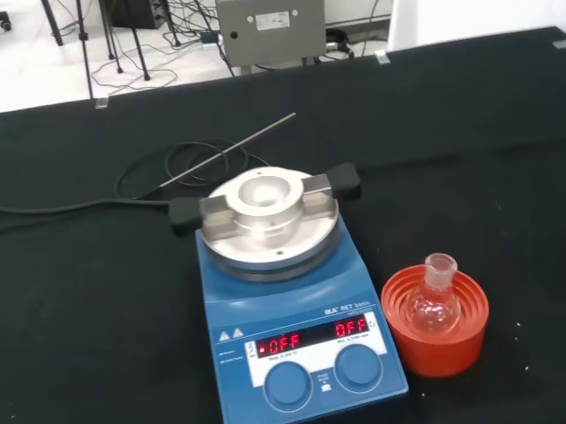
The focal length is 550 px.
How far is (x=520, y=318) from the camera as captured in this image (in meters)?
0.546

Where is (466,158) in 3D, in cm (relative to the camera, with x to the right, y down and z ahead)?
(24.6, -7.2, 74.7)

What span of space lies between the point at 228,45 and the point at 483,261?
1839 mm

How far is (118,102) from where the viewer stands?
95.2 cm

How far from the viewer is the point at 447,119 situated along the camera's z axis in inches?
32.41

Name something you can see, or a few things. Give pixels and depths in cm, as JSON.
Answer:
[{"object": "red ribbed stand", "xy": [437, 356], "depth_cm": 48.5}, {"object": "round-bottom flask", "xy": [434, 304], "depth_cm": 49.9}, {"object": "blue hotplate", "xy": [285, 312], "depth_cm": 50.7}]

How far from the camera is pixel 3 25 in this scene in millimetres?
3107

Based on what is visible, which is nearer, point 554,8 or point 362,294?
point 362,294

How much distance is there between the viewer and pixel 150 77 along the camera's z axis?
8.301 ft

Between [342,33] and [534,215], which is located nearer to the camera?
[534,215]

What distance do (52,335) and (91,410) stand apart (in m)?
0.109

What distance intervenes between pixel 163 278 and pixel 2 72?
2559mm

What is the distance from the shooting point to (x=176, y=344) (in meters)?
0.559

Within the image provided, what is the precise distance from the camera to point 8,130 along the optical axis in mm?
908

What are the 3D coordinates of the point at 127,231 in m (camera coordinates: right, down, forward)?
(-0.194, 0.025, 0.696)

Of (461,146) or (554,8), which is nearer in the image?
(461,146)

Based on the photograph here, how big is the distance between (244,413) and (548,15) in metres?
1.138

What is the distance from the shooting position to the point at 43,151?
0.853 metres
